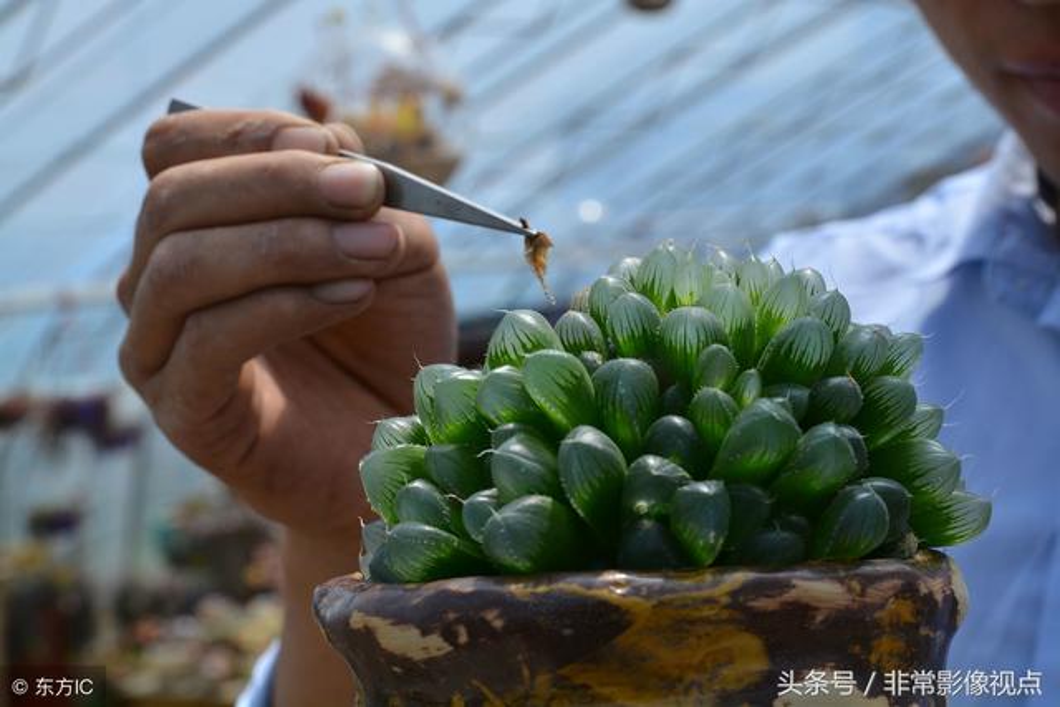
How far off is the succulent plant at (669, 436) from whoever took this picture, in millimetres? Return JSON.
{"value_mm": 496}
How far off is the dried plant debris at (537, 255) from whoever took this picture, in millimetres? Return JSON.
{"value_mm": 639}
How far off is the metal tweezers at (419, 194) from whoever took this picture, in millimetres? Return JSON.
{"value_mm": 642}
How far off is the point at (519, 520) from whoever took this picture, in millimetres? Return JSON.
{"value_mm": 485}
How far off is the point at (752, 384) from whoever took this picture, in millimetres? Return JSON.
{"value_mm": 502}
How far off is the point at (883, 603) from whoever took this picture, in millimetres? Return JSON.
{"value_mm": 485}
